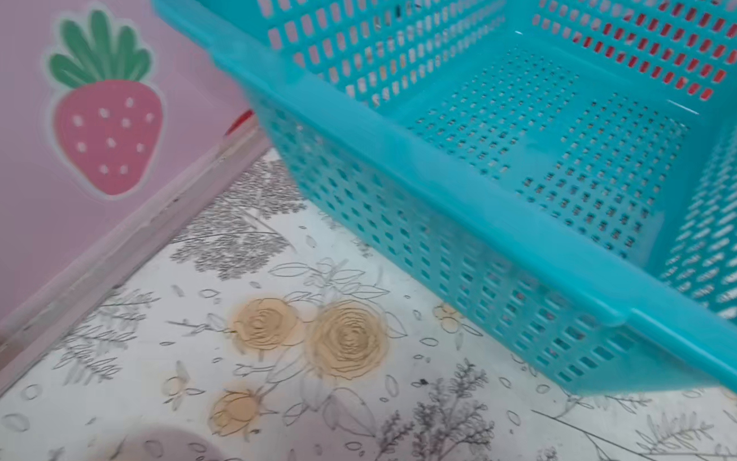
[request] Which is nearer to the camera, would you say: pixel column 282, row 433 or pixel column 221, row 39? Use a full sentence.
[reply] Looking at pixel column 282, row 433 and pixel column 221, row 39, the camera sits closer to pixel column 221, row 39.
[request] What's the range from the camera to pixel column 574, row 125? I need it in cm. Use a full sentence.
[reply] The z-distance from the camera to pixel column 574, row 125 is 28cm.
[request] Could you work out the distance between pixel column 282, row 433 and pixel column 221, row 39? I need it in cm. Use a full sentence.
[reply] In the real scene, pixel column 282, row 433 and pixel column 221, row 39 are separated by 14cm, point to point.
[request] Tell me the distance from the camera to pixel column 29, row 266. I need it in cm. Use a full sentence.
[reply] The camera depth at pixel column 29, row 266 is 23cm.
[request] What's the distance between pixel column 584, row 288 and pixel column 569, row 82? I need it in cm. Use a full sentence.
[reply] The estimated distance from pixel column 569, row 82 to pixel column 584, row 288 is 31cm.
